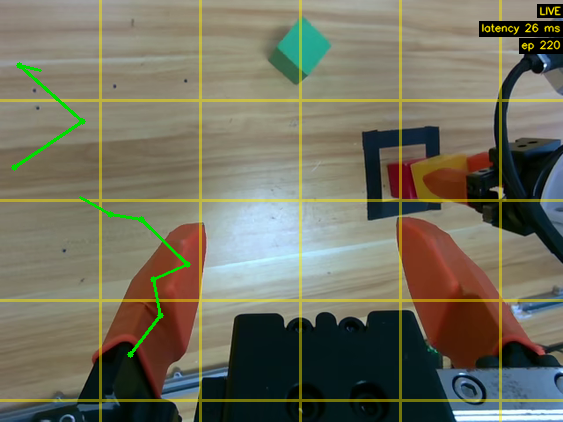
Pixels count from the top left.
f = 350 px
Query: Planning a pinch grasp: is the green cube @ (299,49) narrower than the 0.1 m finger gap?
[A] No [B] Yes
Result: [B]
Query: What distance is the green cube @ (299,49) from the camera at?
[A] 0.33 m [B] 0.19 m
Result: [A]
